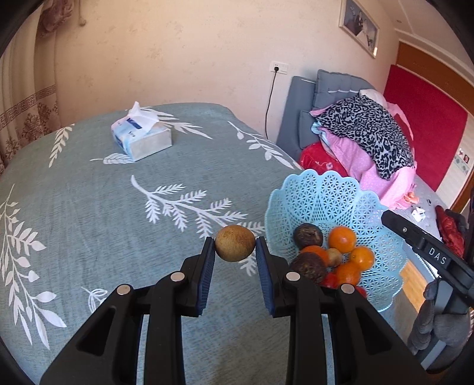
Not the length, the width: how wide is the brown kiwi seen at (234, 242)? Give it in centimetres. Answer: 2.7 centimetres
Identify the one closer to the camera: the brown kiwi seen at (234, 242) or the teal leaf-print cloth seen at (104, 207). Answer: the brown kiwi
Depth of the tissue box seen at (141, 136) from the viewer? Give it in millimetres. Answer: 284 millimetres
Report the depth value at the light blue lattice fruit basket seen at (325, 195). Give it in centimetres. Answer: 26.0 centimetres
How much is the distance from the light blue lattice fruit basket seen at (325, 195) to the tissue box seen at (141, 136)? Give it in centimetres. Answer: 32.8 centimetres
